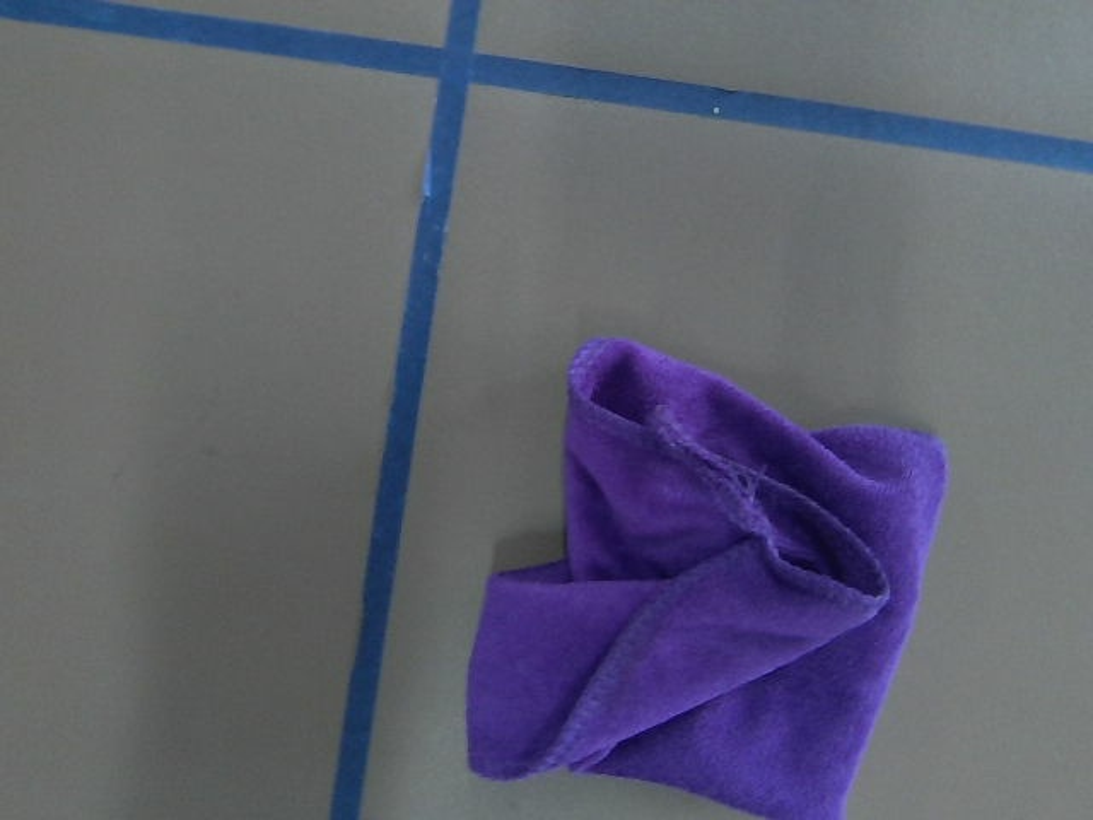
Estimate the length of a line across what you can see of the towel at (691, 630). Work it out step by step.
Physical size ≈ 12.4 cm
Endpoints: (644, 779), (763, 403)
Size in pixels = sqrt((763 - 644)^2 + (779 - 403)^2) = 394 px
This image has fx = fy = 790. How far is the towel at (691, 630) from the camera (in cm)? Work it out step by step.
Distance from the camera = focal length * physical size / size in pixels = 790 * 12.4 / 394 = 24.9 cm
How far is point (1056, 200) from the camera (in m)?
0.26
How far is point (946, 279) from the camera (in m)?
0.27
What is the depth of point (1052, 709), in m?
0.27
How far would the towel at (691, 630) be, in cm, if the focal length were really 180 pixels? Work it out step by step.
Distance from the camera = focal length * physical size / size in pixels = 180 * 12.4 / 394 = 5.7 cm
